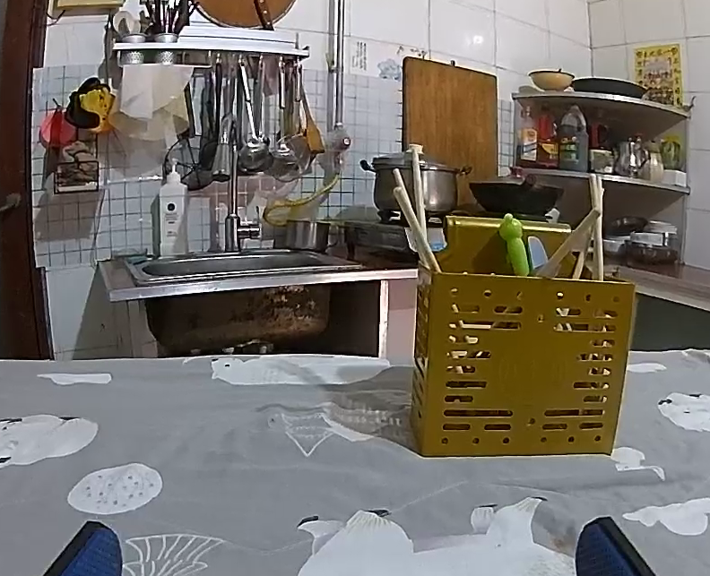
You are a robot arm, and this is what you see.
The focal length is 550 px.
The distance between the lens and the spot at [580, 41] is 231 cm.
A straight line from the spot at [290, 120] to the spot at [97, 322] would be 84 cm long.
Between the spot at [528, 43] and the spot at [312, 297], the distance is 162 cm.
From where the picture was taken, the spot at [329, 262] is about 142 cm away.
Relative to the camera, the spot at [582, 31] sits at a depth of 231 cm.
